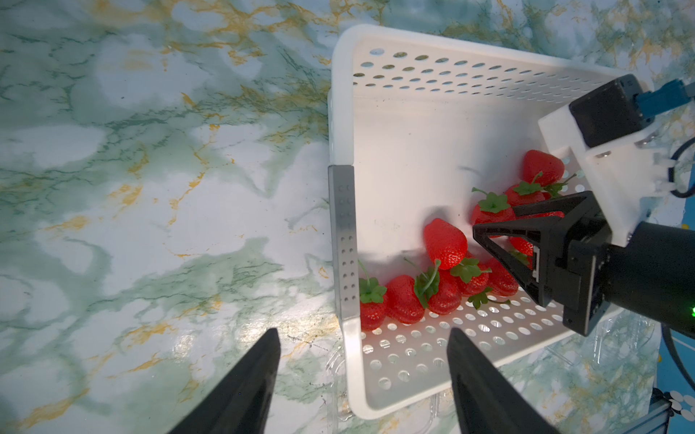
Prompt: Tell me the sideways distance I'd have to cover to line up with the white basket @ (430, 139). [cm]
Response: right by 7.1

Prompt: how far do the fingers have to go forward to get to the strawberry @ (445, 240)
[cm] Number only.
Response: 12.7

Prompt: How far do I shift left or right to line up with the strawberry @ (445, 240)? [cm]
Response: right by 8.2

Prompt: Still short of the white basket @ (430, 139) after the jaws advance 10 centimeters straight ahead?
Response: yes

